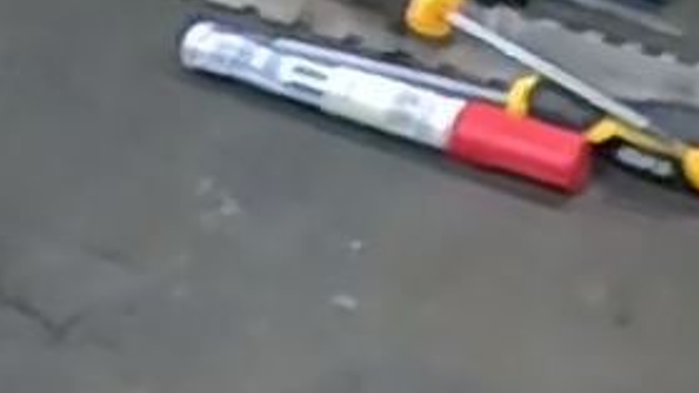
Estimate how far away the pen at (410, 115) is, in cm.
51.6
